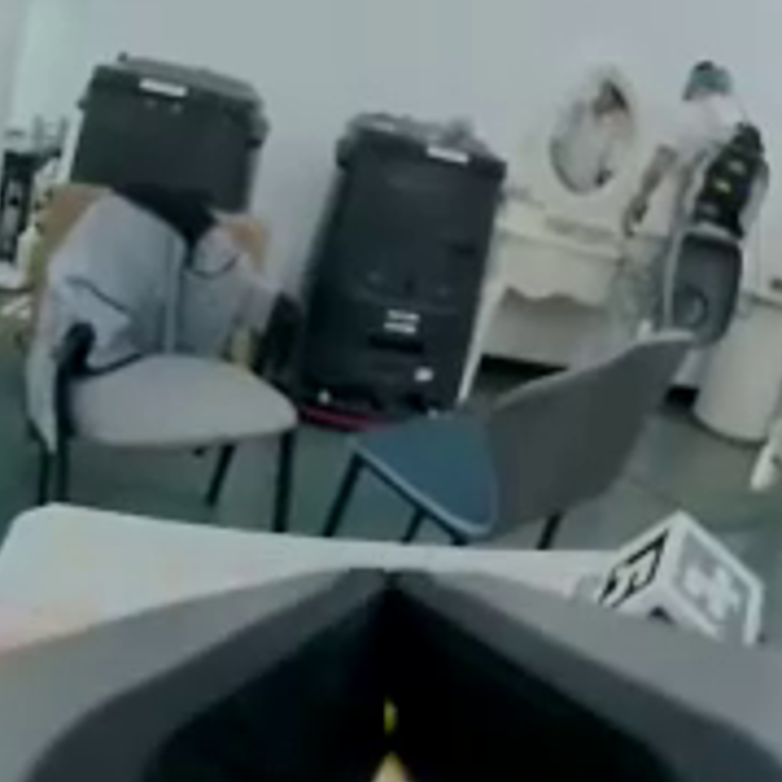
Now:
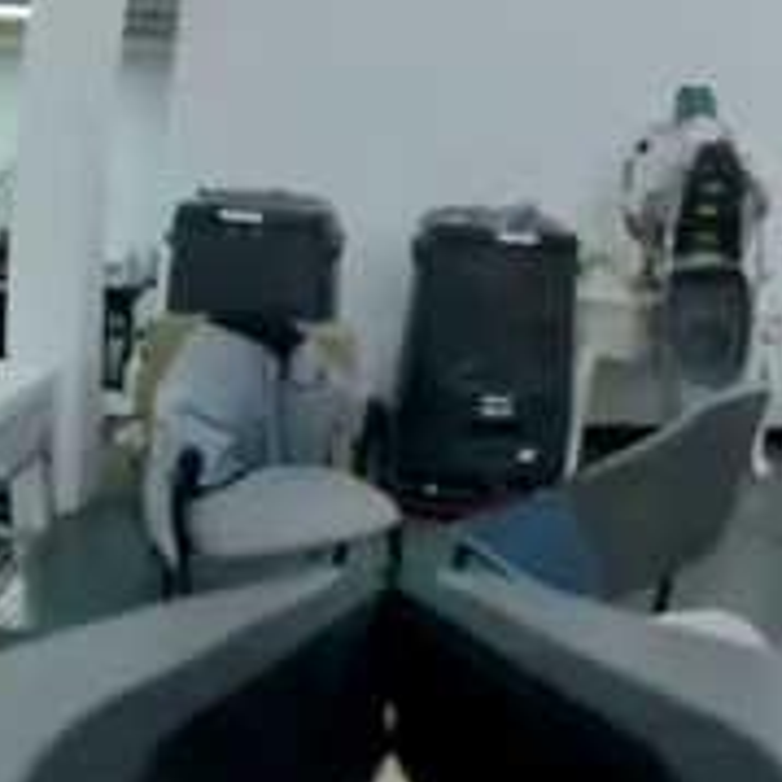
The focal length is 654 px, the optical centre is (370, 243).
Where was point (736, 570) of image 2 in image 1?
[613, 514]
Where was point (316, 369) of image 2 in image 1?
[225, 257]
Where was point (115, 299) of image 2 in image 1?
[16, 165]
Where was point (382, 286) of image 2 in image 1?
[300, 184]
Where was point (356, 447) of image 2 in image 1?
[256, 344]
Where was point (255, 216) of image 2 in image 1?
[177, 90]
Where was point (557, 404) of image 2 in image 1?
[459, 328]
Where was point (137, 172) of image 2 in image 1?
[55, 35]
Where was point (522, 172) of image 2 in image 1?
[454, 91]
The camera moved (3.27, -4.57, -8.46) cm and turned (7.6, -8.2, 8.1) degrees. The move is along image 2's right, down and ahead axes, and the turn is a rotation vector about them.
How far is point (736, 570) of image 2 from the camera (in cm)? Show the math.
Same point in image 1: (613, 514)
Lens distortion: too large to triangulate
Depth ~ 189.5 cm
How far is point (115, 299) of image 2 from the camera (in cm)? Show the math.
Same point in image 1: (16, 165)
Lens distortion: too large to triangulate
Depth ~ 320.5 cm
